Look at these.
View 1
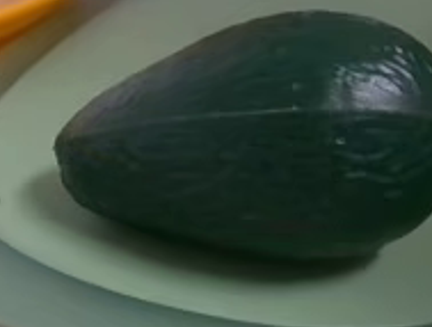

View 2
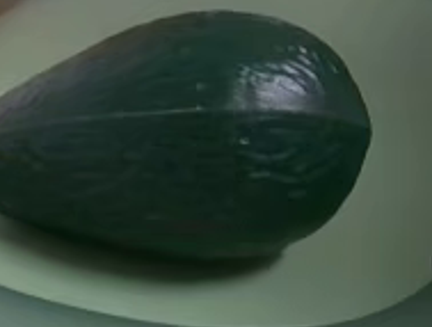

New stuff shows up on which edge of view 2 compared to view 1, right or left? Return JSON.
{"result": "right"}
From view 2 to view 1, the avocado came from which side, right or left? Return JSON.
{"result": "left"}
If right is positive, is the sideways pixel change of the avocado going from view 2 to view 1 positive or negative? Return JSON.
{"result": "positive"}
